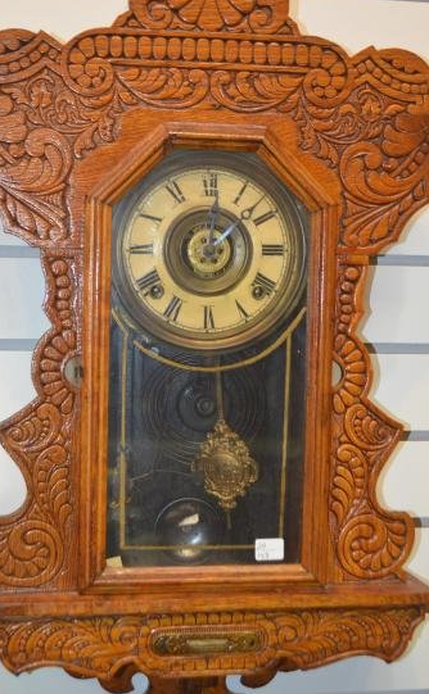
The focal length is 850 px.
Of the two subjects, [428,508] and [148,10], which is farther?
[428,508]

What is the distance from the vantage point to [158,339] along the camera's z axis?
93cm

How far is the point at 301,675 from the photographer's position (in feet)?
3.87

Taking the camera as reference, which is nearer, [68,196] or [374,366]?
[68,196]

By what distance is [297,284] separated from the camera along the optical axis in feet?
3.09

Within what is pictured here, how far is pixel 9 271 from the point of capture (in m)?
1.08

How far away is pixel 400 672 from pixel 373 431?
1.41 feet

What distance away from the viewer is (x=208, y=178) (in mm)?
928

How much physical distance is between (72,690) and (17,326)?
0.49 m

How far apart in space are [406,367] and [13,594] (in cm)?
59

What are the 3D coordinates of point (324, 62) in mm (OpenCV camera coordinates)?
(120, -311, 925)

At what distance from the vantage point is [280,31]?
919 millimetres

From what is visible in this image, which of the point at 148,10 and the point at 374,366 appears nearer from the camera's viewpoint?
the point at 148,10

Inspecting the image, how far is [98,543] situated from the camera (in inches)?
36.2

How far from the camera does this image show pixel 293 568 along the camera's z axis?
95cm

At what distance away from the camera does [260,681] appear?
1059 mm

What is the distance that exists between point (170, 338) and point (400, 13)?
57 cm

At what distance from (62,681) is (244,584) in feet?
1.17

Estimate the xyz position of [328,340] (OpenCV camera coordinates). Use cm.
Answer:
(13, -1, 94)

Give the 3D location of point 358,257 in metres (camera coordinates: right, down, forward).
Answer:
(0.16, -0.10, 0.94)

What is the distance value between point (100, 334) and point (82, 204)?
14 cm
